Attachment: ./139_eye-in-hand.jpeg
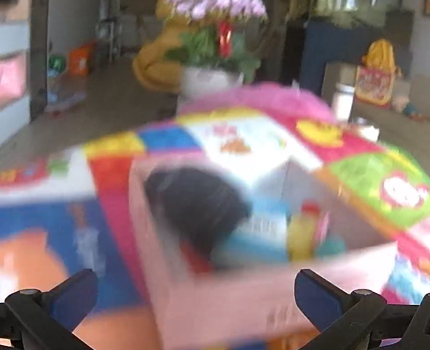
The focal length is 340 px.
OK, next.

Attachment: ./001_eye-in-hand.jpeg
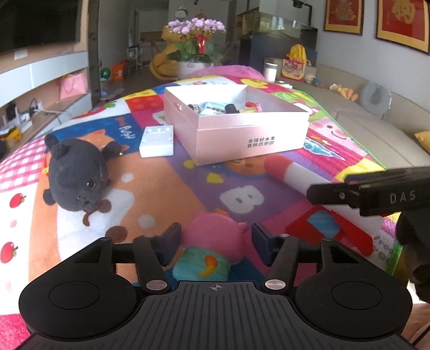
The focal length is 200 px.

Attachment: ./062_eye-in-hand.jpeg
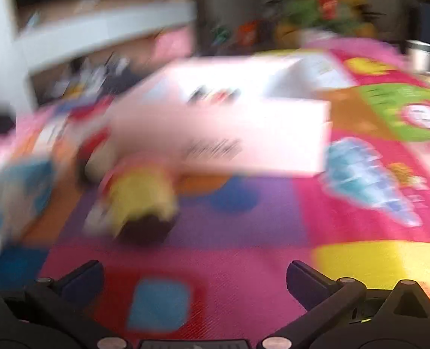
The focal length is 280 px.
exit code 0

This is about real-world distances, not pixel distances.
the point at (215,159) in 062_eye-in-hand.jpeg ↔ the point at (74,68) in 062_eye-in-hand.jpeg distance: 70.7 inches.
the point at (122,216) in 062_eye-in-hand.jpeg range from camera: 6.9 inches.
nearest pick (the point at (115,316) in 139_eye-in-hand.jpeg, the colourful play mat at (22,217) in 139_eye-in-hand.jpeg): The point at (115,316) in 139_eye-in-hand.jpeg.
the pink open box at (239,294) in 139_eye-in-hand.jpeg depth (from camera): 8.2 inches.
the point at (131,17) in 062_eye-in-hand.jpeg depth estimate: 64.2 inches.
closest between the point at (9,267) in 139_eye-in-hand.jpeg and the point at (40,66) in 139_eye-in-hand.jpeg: The point at (9,267) in 139_eye-in-hand.jpeg.
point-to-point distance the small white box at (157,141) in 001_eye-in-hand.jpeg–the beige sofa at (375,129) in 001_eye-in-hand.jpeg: 52.4 inches.
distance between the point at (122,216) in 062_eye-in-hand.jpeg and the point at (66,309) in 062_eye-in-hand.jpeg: 4.5 inches.
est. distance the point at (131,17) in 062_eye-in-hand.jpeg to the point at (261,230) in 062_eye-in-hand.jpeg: 75.0 inches.
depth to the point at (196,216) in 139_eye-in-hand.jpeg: 11.3 inches.
